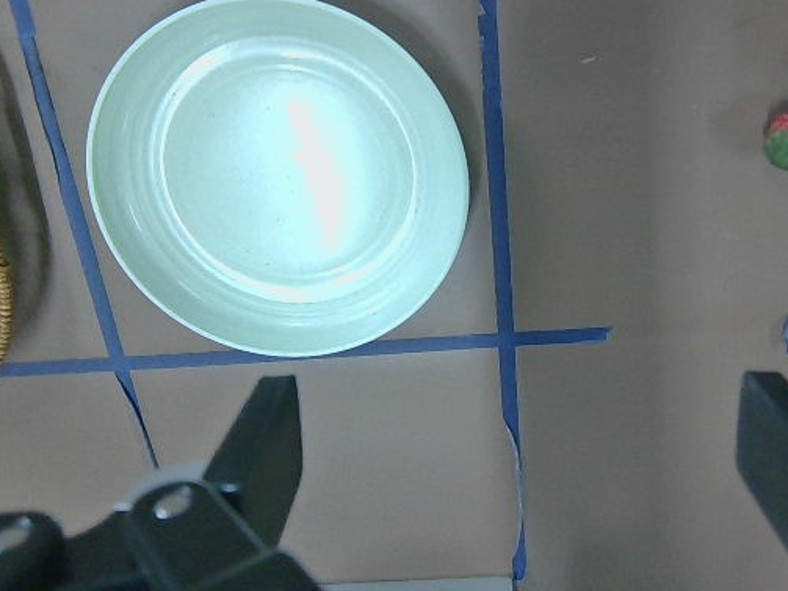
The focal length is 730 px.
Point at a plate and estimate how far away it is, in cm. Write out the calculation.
Position in the image: (276, 163)
Edges: (88, 174), (466, 174)
Size in the image = 466 - 88 = 378 px
Real size ≈ 19.4 cm
Distance = focal length · real size / size in the image = 730 · 19.4 / 378 = 37.5 cm
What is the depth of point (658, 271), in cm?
42.2
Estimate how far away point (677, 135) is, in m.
0.393
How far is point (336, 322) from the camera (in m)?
0.416
